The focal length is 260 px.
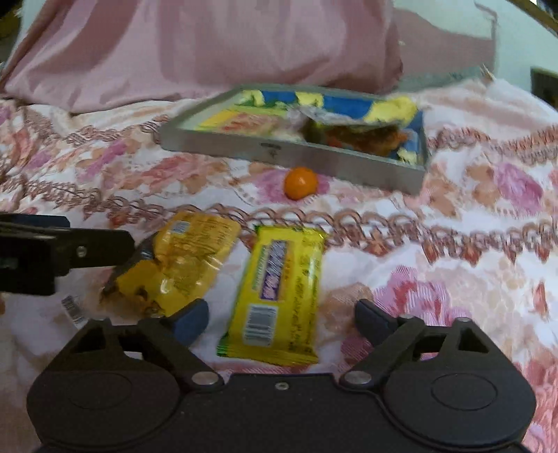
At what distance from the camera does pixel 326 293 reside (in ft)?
0.54

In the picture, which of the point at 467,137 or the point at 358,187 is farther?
the point at 467,137

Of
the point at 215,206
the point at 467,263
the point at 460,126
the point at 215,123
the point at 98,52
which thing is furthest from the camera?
the point at 98,52

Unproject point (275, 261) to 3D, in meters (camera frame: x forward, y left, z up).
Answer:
(0.179, 0.005, -0.014)

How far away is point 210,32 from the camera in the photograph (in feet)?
1.56

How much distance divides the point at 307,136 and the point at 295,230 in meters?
0.14

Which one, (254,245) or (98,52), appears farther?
(98,52)

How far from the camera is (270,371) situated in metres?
0.12

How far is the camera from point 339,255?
0.617 ft

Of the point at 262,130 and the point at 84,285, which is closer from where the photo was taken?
the point at 84,285

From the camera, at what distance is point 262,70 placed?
0.55m

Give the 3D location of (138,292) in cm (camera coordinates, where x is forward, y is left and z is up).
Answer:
(14.6, 9.1, -3.3)

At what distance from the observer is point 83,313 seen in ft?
0.46

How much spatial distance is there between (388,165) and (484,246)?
0.406ft

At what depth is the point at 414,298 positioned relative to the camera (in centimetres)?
15.1

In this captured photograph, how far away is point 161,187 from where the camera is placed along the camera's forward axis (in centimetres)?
26.5

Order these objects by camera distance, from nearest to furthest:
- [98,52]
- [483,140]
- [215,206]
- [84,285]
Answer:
[84,285], [215,206], [483,140], [98,52]

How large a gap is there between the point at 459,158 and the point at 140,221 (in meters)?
0.37

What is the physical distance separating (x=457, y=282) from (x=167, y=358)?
19.5cm

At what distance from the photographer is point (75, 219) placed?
216mm

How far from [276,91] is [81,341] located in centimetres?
52.1

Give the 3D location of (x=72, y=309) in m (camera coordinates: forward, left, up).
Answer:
(0.137, 0.151, -0.049)

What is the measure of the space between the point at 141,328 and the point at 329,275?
5.04 inches
